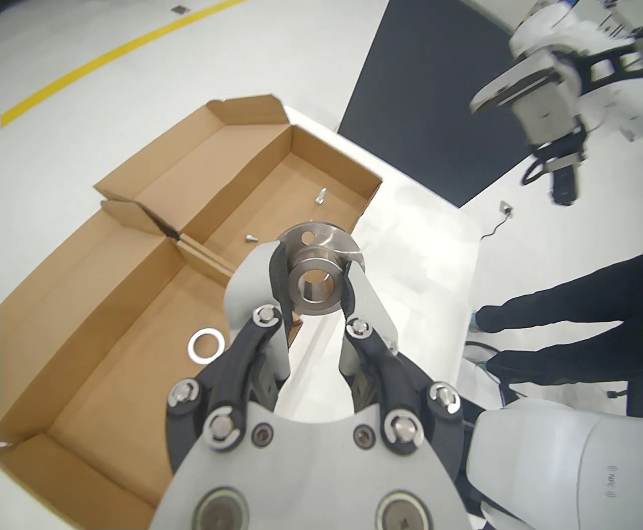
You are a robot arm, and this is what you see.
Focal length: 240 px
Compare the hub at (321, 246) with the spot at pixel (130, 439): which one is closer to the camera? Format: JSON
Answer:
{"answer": "hub at (321, 246)"}
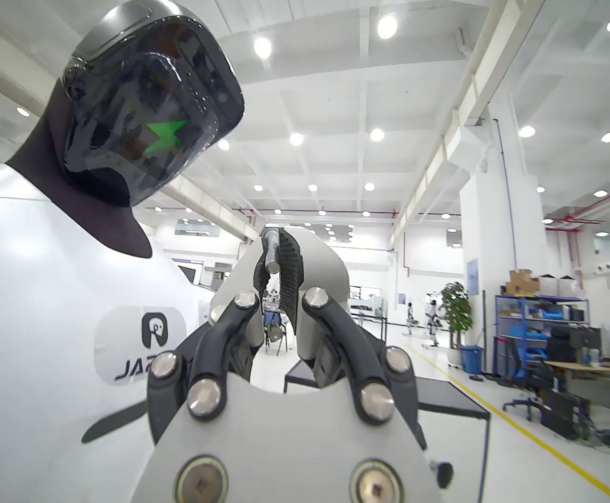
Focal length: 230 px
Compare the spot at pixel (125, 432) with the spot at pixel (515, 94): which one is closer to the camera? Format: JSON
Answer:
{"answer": "spot at pixel (125, 432)"}
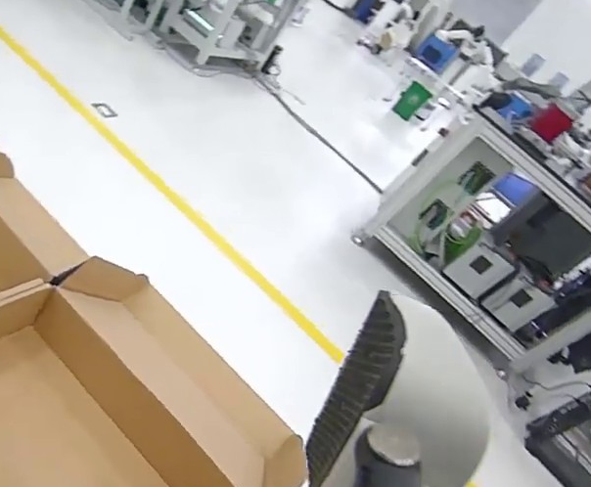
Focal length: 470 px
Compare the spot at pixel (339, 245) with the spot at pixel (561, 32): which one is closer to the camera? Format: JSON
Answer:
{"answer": "spot at pixel (339, 245)"}
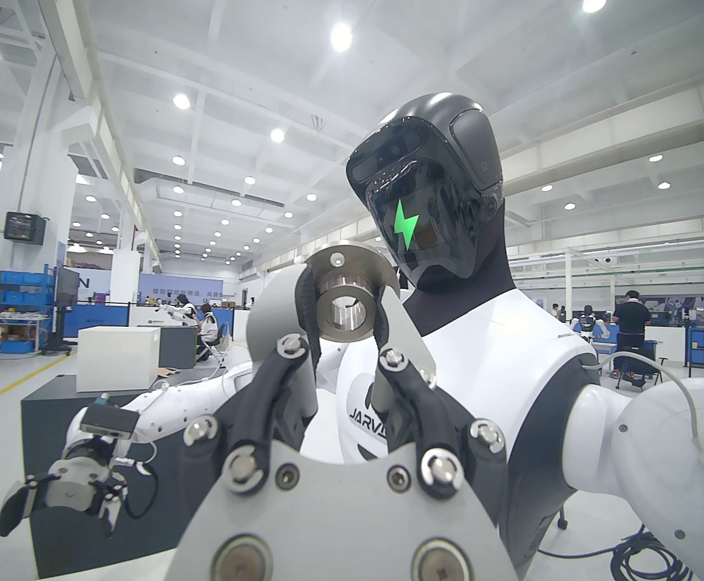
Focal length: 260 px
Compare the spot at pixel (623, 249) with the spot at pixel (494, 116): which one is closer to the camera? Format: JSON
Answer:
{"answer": "spot at pixel (494, 116)"}
